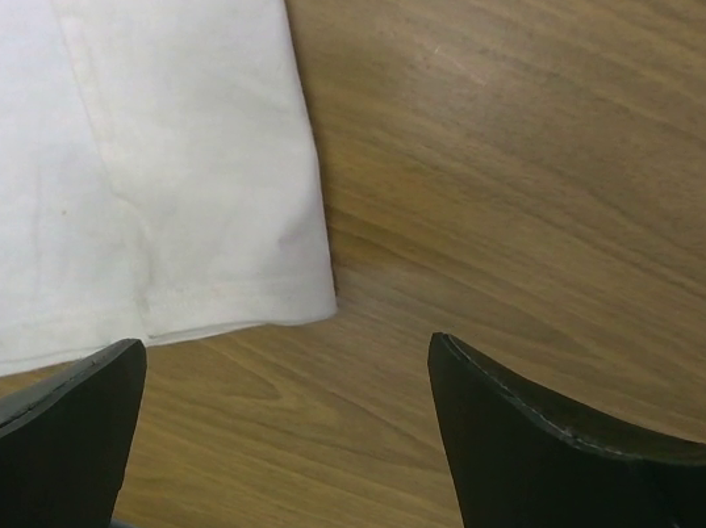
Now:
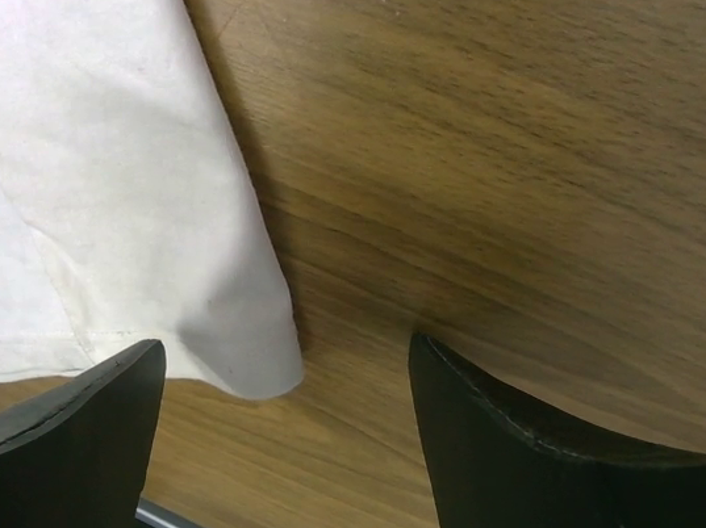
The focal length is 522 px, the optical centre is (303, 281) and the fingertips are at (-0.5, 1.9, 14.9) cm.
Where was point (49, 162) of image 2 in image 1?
[155, 142]
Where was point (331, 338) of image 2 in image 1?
[349, 323]
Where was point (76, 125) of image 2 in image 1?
[189, 113]
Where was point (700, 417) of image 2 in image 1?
[590, 358]
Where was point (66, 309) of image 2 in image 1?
[133, 271]
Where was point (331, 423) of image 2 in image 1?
[339, 404]
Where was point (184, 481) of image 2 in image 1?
[190, 497]
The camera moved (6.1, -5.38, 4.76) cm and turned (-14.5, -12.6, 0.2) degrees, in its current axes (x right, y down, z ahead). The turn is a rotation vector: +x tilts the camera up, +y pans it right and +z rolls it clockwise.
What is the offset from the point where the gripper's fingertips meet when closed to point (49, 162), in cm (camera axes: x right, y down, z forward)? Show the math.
Match in image 1: (155, 142)
Lens distortion: small
Without the rotation = (155, 142) rotated by (14.5, 12.6, -0.2) degrees = (264, -4)
Disparity in x = 264 - 49 = 215 px
Pixels from centre = 264 - 303 = -39 px
Depth = (focal length * move right - pixels from centre * move ahead) / disparity = (522 * 6.1 - (-39) * 4.76) / 215 = (3184.2 - (-185.64)) / 215 = 3369.84 / 215 = 15.7 cm
Right of the camera = (x - centre x) * depth / focal length = (49 - 303) * 15.7 / 522 = -7.6 cm
Down from the camera = (y - centre y) * depth / focal length = (162 - 281) * 15.7 / 522 = -3.6 cm
Offset = (right, down, depth) - fingertips = (-7.6, -3.6, 15.7) - (-0.5, 1.9, 14.9) = (-7.1, -5.5, 0.8) cm
Is that point where the fingertips would close? no
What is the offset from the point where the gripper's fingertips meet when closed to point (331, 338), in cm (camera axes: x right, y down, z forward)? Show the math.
Match in image 1: (349, 323)
Lens distortion: small
Without the rotation = (349, 323) rotated by (14.5, 12.6, -0.2) degrees = (471, 188)
Disparity in y = 188 - 338 = -150 px
Pixels from centre = 188 - 281 = -93 px
Depth = (focal length * move down - pixels from centre * move ahead) / disparity = (522 * (-5.38) - (-93) * 4.76) / (-150) = (-2808.36 - (-442.68)) / (-150) = -2365.68 / (-150) = 15.8 cm
Right of the camera = (x - centre x) * depth / focal length = (331 - 303) * 15.8 / 522 = 0.8 cm
Down from the camera = (y - centre y) * depth / focal length = (338 - 281) * 15.8 / 522 = 1.7 cm
Offset = (right, down, depth) - fingertips = (0.8, 1.7, 15.8) - (-0.5, 1.9, 14.9) = (1.3, -0.2, 0.9) cm
Is that point where the fingertips would close? maybe
